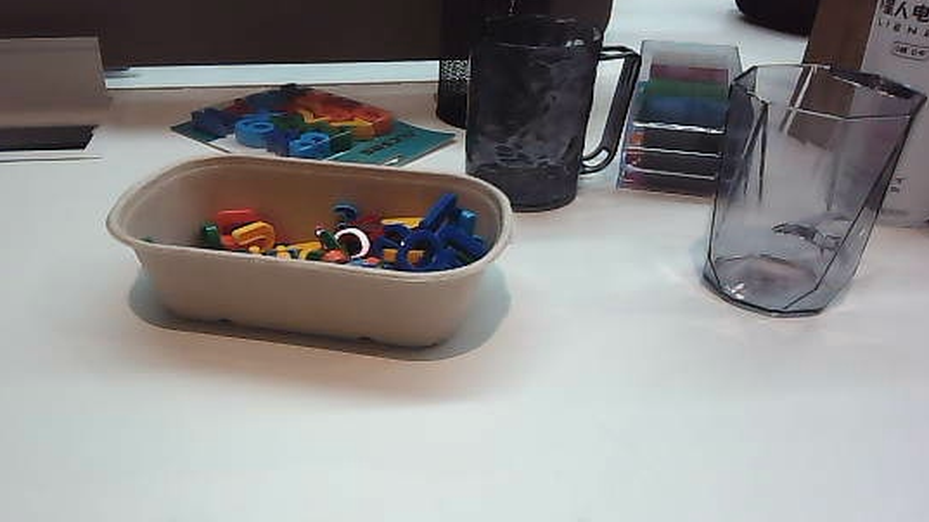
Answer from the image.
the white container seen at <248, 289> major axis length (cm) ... 17.0
